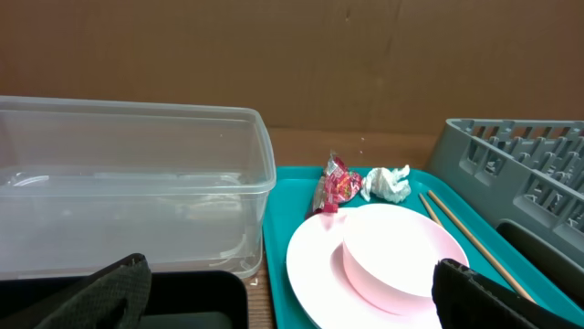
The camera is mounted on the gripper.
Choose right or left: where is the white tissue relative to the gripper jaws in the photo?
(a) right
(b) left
a
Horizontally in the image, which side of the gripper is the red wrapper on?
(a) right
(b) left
a
